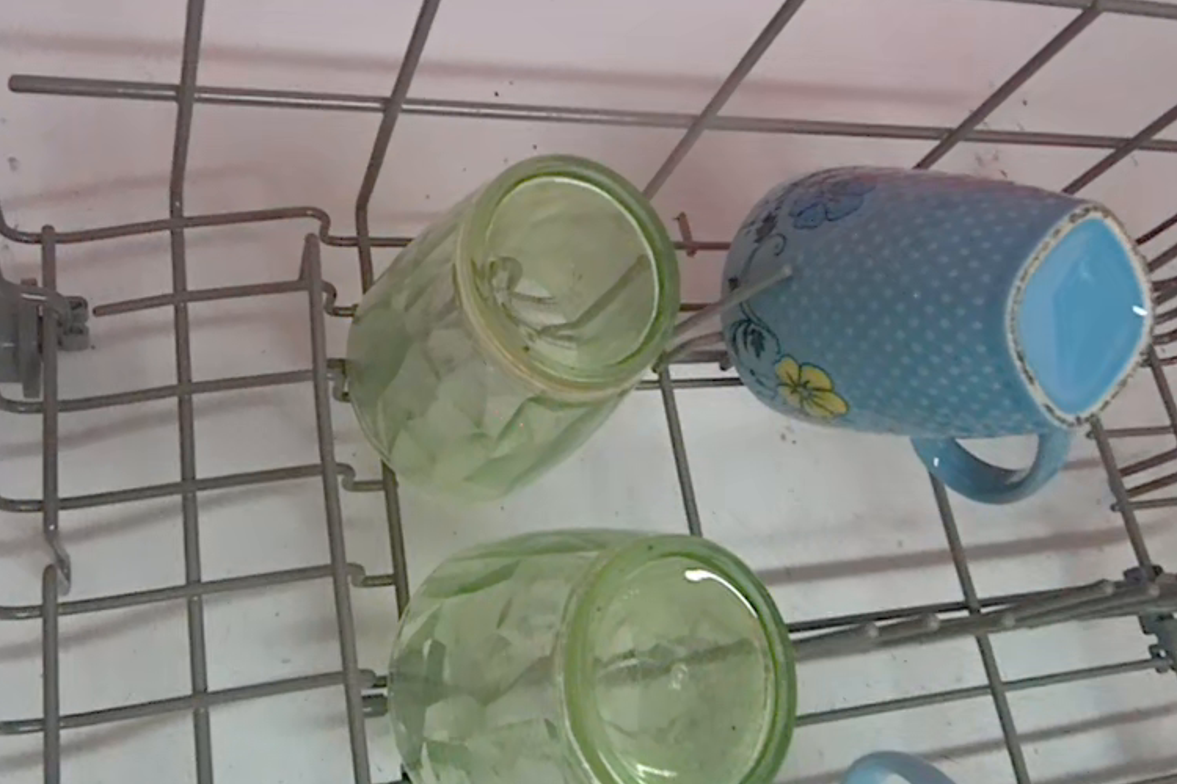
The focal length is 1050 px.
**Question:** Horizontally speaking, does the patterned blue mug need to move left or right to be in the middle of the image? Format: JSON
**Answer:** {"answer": "left"}

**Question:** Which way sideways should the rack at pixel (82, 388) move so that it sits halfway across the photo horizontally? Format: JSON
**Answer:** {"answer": "right"}

